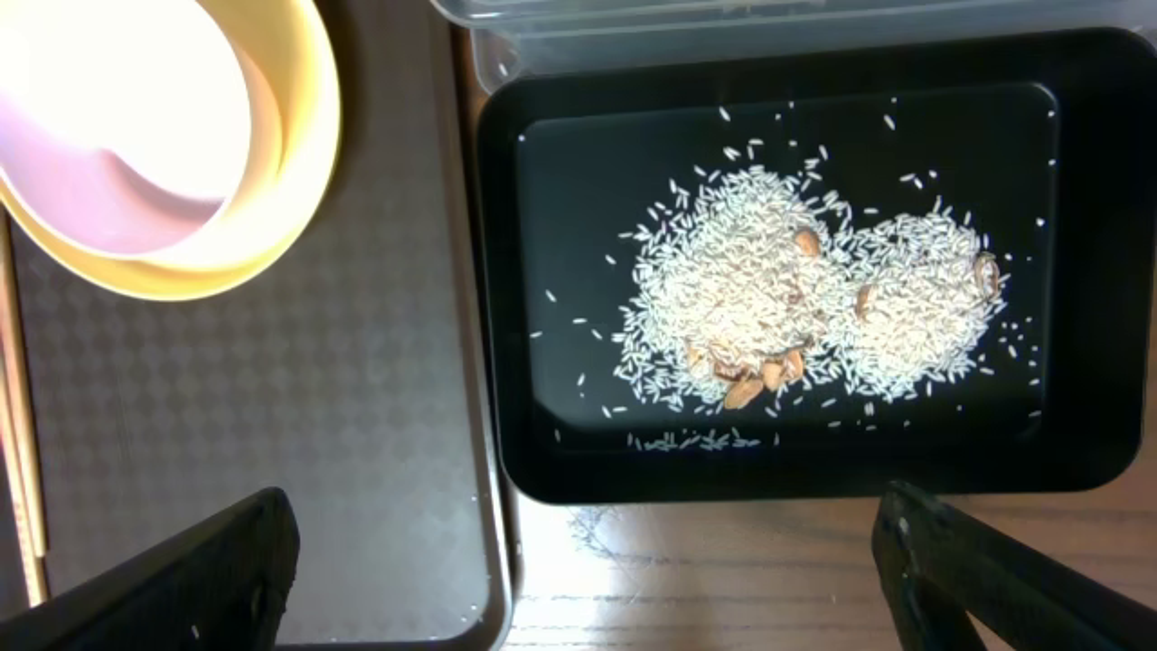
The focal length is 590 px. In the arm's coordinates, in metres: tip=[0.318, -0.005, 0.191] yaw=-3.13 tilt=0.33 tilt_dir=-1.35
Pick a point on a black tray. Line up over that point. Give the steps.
Black tray: pixel (1025, 109)
Spot straight below the gripper: (603, 350)
Gap right in the picture ≈ 0.190 m
Gap up in the picture ≈ 0.115 m
Picture right, in the arm's axes = (cos(yaw), sin(yaw)) = (cos(-3.13), sin(-3.13)) = (-1.000, -0.012)
Picture up, in the arm's axes = (-sin(yaw), cos(yaw)) = (0.012, -1.000)
Move = gap right × picture right + gap up × picture up = 0.190 × (-1.000, -0.012) + 0.115 × (0.012, -1.000) = (-0.189, -0.117) m
Goal = tip + move = (0.318, -0.005) + (-0.189, -0.117) = (0.129, -0.122) m
Length of the move = √((-0.189)² + (-0.117)²) = 0.222 m
Lined up before the move (within 0.02 m)? 0.222 ≥ 0.02, so no
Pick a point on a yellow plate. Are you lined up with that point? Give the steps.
Yellow plate: pixel (275, 28)
Spot straight below the gripper: (603, 350)
Gap right in the picture ≈ -0.157 m
Gap up in the picture ≈ 0.154 m
Picture right, in the arm's axes = (cos(yaw), sin(yaw)) = (cos(-3.13), sin(-3.13)) = (-1.000, -0.012)
Picture up, in the arm's axes = (-sin(yaw), cos(yaw)) = (0.012, -1.000)
Move = gap right × picture right + gap up × picture up = -0.157 × (-1.000, -0.012) + 0.154 × (0.012, -1.000) = (0.159, -0.152) m
Goal = tip + move = (0.318, -0.005) + (0.159, -0.152) = (0.477, -0.157) m
Length of the move = √(0.159² + (-0.152)²) = 0.220 m
Lined up (within 0.02 m)? 0.220 ≥ 0.02, so no
